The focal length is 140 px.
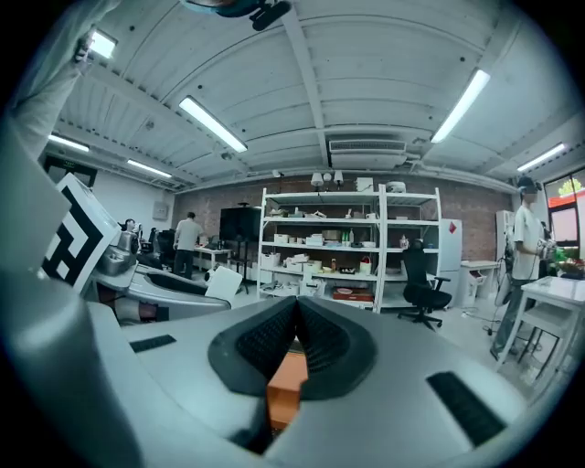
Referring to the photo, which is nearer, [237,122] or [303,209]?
[237,122]

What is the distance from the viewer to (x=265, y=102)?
1479mm

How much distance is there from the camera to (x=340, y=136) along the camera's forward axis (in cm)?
206.5

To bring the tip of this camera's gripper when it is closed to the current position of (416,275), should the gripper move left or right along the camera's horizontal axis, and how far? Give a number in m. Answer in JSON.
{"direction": "right", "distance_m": 1.613}

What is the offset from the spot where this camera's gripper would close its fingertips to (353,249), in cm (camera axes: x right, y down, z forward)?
(86.1, 24.5, 185.7)

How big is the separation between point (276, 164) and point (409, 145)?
9.626 ft

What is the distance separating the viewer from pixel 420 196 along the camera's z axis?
1707 millimetres

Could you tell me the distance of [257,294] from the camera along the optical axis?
2.34 m

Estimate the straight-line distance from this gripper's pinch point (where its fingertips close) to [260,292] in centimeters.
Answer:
258.4

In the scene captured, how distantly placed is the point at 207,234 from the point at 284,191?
2651 mm

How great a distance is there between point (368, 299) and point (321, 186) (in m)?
2.11

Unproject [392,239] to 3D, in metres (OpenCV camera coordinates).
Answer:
(1.838, 0.205, 2.314)

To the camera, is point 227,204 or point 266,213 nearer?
point 266,213

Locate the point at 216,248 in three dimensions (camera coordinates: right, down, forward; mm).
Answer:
(-1899, 449, 2972)

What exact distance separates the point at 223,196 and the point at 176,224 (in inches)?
104.80

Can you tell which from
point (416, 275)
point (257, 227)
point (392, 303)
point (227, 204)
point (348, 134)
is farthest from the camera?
point (227, 204)

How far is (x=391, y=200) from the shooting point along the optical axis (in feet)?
6.92

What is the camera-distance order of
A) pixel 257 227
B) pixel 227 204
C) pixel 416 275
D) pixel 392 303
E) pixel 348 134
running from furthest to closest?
pixel 227 204 → pixel 257 227 → pixel 348 134 → pixel 392 303 → pixel 416 275

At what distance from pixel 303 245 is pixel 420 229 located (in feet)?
7.51

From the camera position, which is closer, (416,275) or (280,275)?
(416,275)

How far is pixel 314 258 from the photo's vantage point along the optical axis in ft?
8.77

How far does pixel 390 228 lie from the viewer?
2.34m

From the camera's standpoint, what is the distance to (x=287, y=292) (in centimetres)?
220.3

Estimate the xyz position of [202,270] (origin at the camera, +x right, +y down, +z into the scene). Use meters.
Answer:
(-2.733, 1.192, 3.465)

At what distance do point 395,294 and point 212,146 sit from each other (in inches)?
175.16

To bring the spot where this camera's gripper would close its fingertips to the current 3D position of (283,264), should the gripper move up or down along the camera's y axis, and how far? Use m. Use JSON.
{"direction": "down", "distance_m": 0.566}

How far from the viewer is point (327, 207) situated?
2.75m
